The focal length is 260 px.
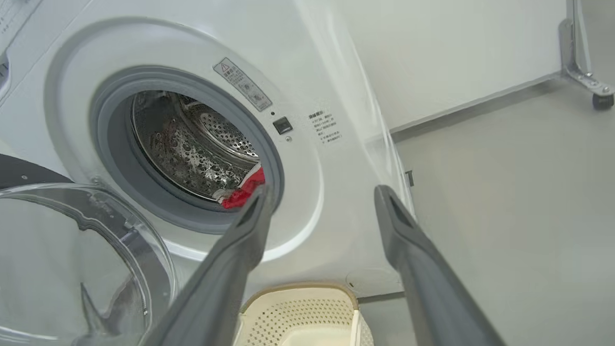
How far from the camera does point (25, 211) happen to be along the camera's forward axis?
1.226ft

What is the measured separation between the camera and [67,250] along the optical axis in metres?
0.413

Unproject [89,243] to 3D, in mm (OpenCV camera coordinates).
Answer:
(-381, 124, 437)

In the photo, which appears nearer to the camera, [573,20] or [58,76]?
[58,76]

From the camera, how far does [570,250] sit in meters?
0.449

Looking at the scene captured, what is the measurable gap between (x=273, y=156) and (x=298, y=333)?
1.486 ft

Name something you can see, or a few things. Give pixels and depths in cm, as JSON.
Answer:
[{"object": "washing machine", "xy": [314, 232], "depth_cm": 45.4}]

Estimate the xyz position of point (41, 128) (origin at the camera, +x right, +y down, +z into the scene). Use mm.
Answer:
(-441, -74, 418)

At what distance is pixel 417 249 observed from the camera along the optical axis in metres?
0.077

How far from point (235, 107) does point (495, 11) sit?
2.694 feet

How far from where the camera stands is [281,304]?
57.4 centimetres

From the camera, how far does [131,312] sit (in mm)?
443

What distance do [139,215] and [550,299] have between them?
780 mm

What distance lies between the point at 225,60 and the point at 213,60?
17 millimetres

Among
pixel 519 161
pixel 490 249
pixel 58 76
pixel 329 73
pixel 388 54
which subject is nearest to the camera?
pixel 329 73

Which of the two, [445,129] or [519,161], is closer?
[519,161]

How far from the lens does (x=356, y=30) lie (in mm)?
805

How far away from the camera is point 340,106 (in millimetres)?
325
